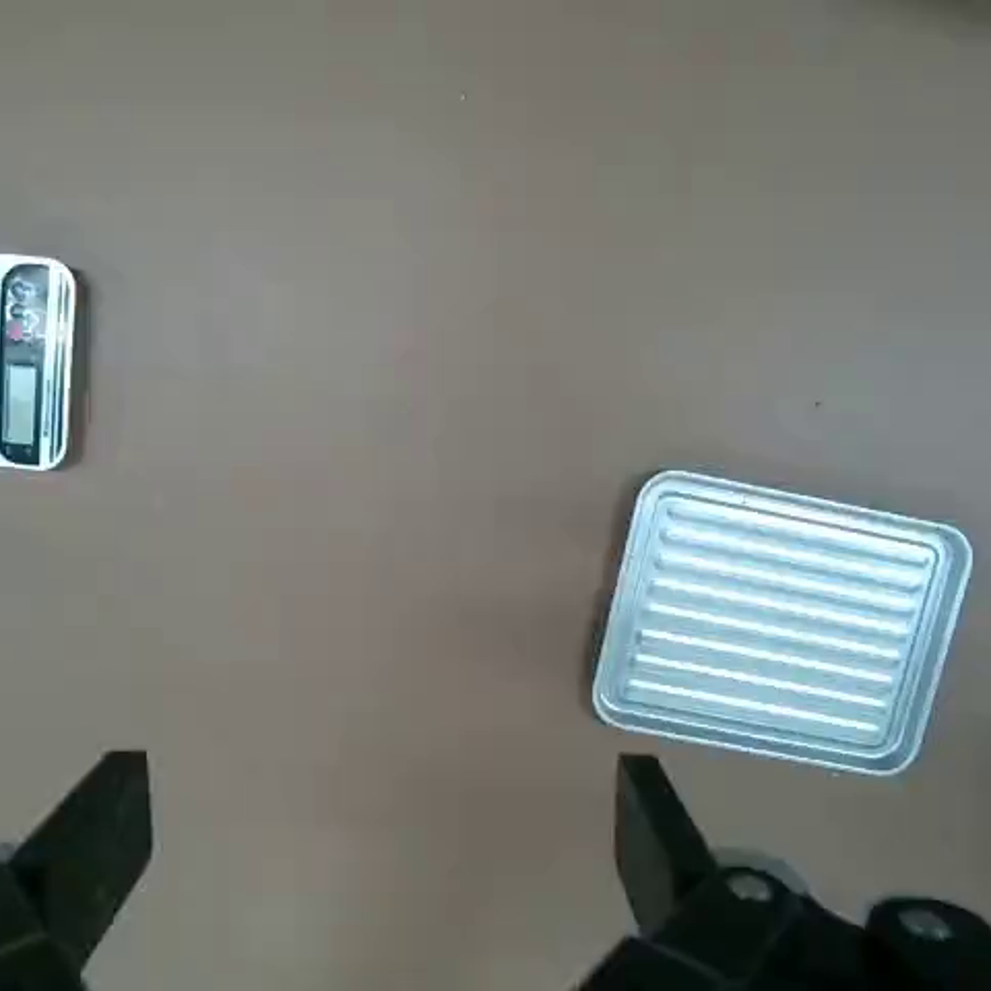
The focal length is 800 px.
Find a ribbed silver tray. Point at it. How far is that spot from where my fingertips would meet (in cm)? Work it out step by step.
Where the fingertips would meet: at (388, 767), depth ≈ 15.6 cm
Ribbed silver tray: at (783, 624), depth ≈ 60.6 cm
Forward = object depth - fingertip depth = 60.6 - 15.6 = 45.0 cm
Right of the fingertips ≈ 27.6 cm
Down from the fingertips ≈ 3.9 cm
Straight-line distance = √(forward² + right² + down²) = √(45.0² + 27.6² + 3.9²) = 52.9 cm
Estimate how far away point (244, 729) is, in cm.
61.7
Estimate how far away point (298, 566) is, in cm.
60.1
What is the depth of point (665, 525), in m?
0.58
